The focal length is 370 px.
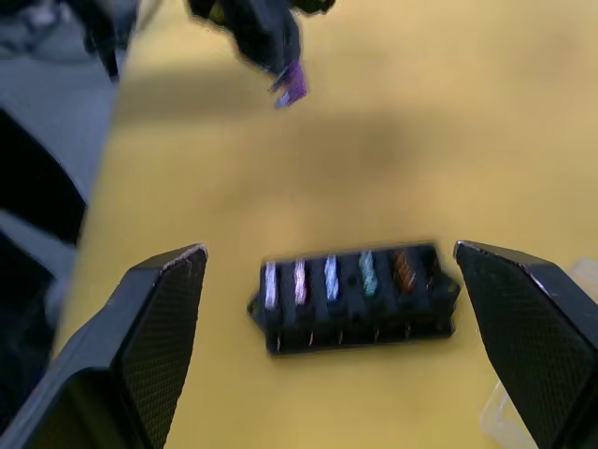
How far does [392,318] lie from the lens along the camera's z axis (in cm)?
17.3

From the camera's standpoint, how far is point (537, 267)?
0.073 m

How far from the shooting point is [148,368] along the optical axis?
0.211ft

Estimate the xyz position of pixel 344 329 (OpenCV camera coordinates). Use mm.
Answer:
(22, 53, 179)

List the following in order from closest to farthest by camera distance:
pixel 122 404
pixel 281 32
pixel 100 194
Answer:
pixel 122 404 → pixel 281 32 → pixel 100 194

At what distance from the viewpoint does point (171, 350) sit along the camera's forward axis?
7.5 centimetres

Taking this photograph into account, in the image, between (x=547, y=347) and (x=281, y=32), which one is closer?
(x=547, y=347)

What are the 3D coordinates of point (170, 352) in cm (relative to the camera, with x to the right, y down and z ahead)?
(-2.6, 2.7, 7.4)

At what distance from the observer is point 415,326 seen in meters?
0.180

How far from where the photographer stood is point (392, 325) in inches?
7.03

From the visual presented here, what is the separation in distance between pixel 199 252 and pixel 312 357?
119 millimetres

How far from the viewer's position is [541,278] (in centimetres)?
7.0

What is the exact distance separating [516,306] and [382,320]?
10.3 cm

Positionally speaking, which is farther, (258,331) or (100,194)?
(100,194)

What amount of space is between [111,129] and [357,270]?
0.266m

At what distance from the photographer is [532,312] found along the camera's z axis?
69 millimetres

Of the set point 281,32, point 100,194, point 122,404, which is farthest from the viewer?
point 100,194

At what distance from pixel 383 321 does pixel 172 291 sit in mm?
123

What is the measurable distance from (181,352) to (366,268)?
0.116 m

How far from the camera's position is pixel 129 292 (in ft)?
0.224

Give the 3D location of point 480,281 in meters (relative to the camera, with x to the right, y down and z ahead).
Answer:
(0.045, 0.015, 0.091)
